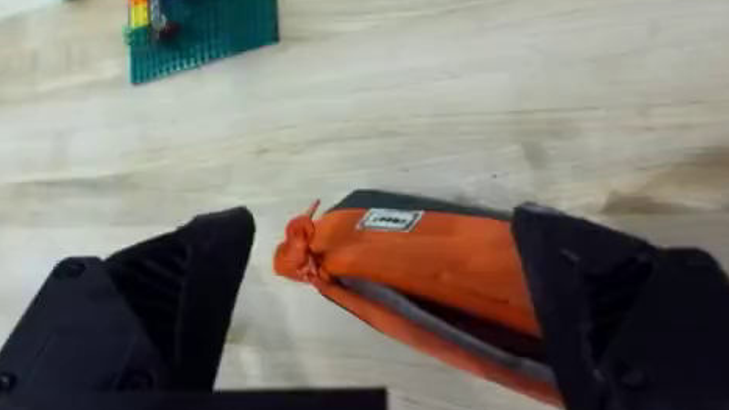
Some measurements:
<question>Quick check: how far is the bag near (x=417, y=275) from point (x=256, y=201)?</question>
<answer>20.7 cm</answer>
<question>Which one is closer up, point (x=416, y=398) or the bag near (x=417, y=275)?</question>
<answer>the bag near (x=417, y=275)</answer>
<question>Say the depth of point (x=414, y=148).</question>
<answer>37.5 cm</answer>
